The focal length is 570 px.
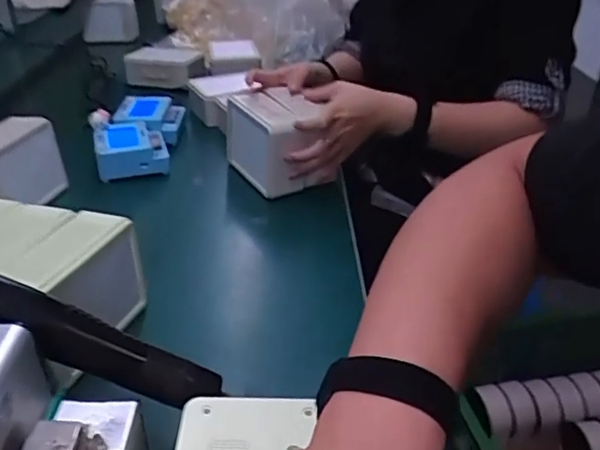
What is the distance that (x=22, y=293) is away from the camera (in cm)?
36.9

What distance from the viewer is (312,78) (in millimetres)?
870

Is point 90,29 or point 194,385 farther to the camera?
point 90,29

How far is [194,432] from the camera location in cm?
37.6

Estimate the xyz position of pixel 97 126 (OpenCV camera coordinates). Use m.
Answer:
(-0.293, -0.143, 0.810)

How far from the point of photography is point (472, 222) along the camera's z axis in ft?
1.076

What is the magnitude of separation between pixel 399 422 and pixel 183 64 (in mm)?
955

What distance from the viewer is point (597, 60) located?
2.262m

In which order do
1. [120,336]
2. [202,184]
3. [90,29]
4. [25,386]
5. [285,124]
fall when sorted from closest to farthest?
[25,386]
[120,336]
[285,124]
[202,184]
[90,29]

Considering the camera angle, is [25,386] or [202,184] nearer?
[25,386]

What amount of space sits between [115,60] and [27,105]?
0.716ft

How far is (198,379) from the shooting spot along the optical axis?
40.6 cm

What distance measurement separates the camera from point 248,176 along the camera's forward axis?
30.73 inches

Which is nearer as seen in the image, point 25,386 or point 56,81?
point 25,386

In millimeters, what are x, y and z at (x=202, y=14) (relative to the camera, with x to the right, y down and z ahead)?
(-234, -501, 1344)

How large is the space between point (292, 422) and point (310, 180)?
40.7 cm

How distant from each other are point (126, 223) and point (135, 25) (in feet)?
3.662

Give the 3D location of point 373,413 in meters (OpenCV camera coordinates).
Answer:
(0.035, 0.089, 0.270)

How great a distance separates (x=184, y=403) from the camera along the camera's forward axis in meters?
0.402

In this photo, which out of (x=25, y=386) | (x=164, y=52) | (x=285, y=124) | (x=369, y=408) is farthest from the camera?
(x=164, y=52)

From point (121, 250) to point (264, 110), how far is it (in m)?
0.302

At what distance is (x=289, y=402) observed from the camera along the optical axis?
39.6cm

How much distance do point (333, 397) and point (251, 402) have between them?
0.401 ft
